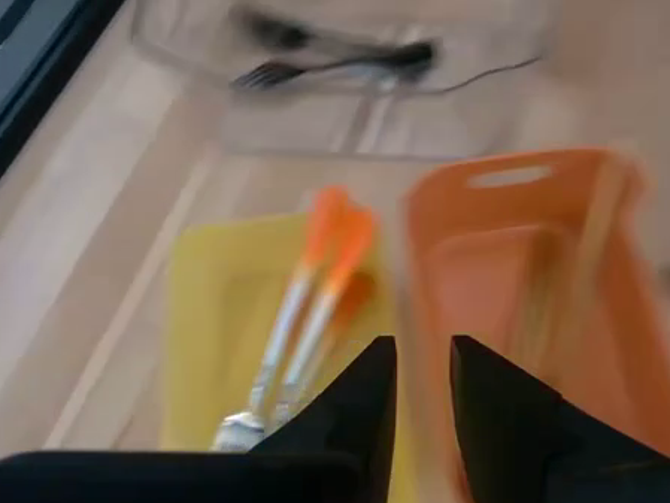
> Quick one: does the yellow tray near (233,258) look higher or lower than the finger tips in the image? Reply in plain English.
The yellow tray near (233,258) is higher in the image.
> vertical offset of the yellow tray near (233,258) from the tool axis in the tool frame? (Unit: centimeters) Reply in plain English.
The gripper's vertical error to the yellow tray near (233,258), expressed in its own frame, is 4.7 cm down.
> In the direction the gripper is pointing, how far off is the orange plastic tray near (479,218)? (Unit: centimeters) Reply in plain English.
Ignoring sideways offset, the orange plastic tray near (479,218) is ahead of the fingertips along the gripper's pointing direction by 23.2 cm.
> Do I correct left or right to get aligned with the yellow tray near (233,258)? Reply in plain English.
For alignment with the yellow tray near (233,258), the direction of travel is left.
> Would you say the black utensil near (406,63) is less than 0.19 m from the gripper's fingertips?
no
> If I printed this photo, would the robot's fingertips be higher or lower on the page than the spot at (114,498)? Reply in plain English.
In the photo, the robot's fingertips appear higher than the spot at (114,498).
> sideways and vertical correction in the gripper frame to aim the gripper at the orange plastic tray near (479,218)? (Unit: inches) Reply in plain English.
The in-plane displacement from the gripper axis to the orange plastic tray near (479,218) amounts to 2.4 in to the right and 1.0 in down.
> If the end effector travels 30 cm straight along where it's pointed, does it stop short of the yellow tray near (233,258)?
no
